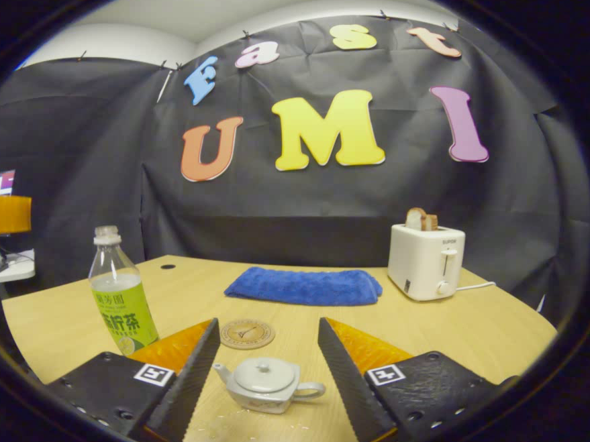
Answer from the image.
- At what distance from the camera does pixel (328, 275) appear?
- 55.9 centimeters
- camera to pixel (176, 208) distance pls
- 84.7 centimeters
- Pixel (166, 119) is how far from the camera?
- 89.2 centimeters
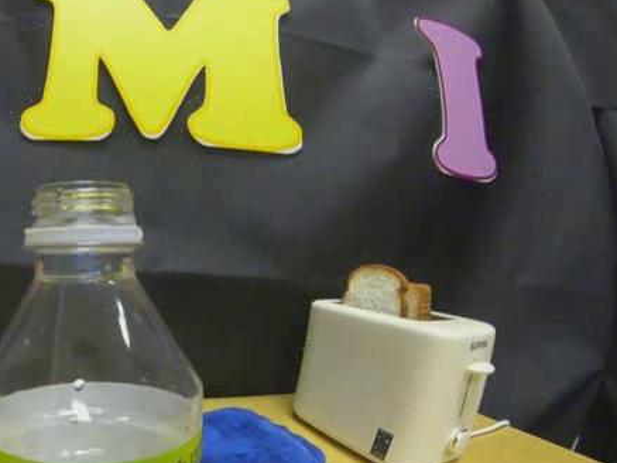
- At what distance from the camera does pixel (280, 52) appear?
- 55.6 centimeters
- camera to pixel (421, 370) distance pls
- 37.3 centimeters
- Pixel (439, 285) is how far from the camera?
- 60.3 centimeters
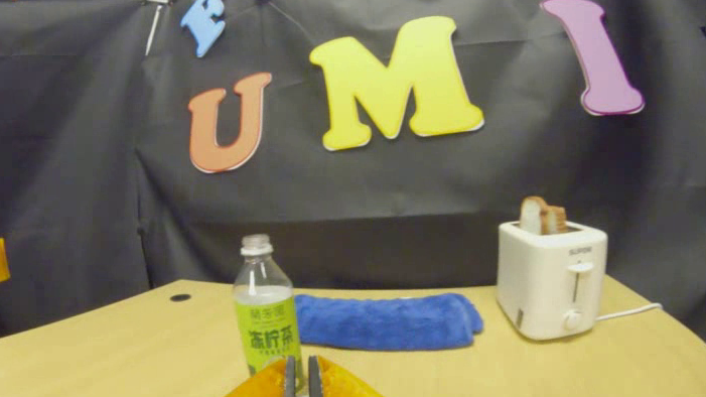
- At what distance from the camera does pixel (166, 119) appear?
- 94.1 centimeters
- camera to pixel (90, 150) distance pls
- 85.5 centimeters
- Pixel (515, 226) is how far from the camera?
- 52.8 centimeters
